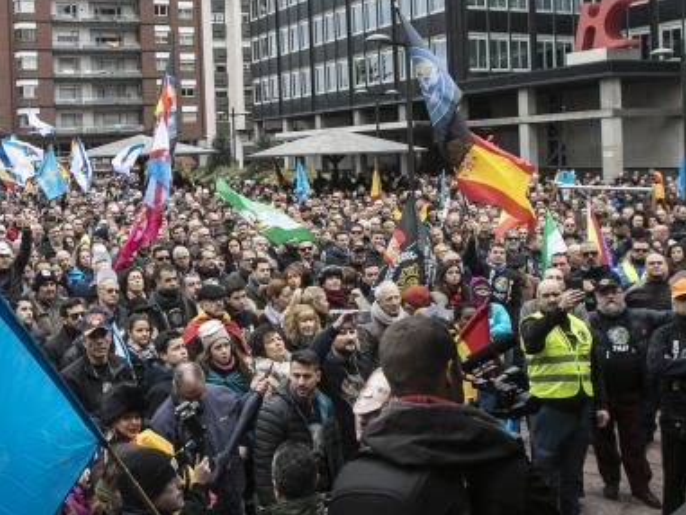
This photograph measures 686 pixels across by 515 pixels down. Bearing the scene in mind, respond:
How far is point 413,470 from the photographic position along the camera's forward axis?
7.98 feet

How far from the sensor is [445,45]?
167 feet

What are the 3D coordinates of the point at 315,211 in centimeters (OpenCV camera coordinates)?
(-75, -117, 2289)

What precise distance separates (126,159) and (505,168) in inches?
583

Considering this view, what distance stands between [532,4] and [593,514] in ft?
158

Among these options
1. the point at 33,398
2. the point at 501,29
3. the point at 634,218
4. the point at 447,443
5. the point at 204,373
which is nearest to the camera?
the point at 447,443

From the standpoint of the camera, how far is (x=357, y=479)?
2.49 m

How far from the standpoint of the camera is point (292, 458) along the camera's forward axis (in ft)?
13.0

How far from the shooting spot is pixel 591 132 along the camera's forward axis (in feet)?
150

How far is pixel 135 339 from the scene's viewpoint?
846 centimetres

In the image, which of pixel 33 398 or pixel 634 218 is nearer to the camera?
pixel 33 398

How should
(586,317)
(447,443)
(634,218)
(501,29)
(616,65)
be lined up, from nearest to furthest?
(447,443)
(586,317)
(634,218)
(616,65)
(501,29)

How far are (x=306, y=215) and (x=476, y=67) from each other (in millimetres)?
30817

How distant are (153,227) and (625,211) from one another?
11.3 meters

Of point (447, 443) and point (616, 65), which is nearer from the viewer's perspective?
point (447, 443)

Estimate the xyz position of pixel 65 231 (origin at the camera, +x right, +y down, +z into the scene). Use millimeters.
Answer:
(-6811, -630, 21788)

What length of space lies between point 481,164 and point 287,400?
5.34 m

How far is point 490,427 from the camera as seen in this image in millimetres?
2501

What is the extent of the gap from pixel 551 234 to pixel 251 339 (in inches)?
207

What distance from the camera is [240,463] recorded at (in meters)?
6.44

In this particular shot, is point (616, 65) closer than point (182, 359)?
No

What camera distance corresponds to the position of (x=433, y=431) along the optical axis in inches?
97.0

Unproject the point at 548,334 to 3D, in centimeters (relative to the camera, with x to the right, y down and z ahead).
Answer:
(150, 55, 734)
